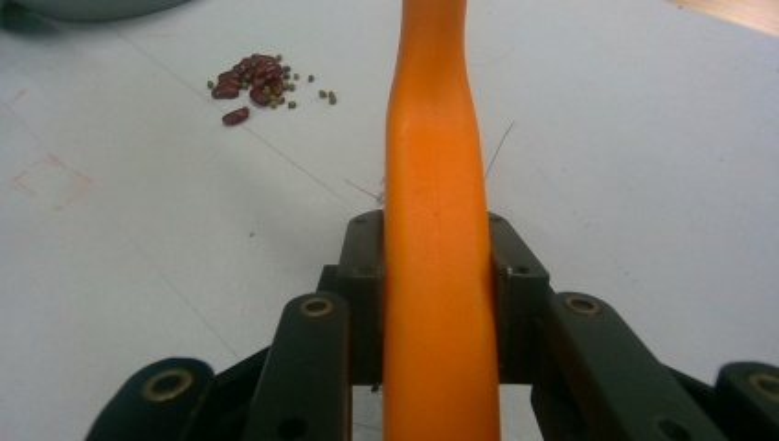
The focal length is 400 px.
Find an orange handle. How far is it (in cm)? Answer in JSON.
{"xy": [440, 315], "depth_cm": 7.8}
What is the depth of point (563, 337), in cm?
6.4
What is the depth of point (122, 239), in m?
0.212
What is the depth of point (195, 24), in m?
0.311
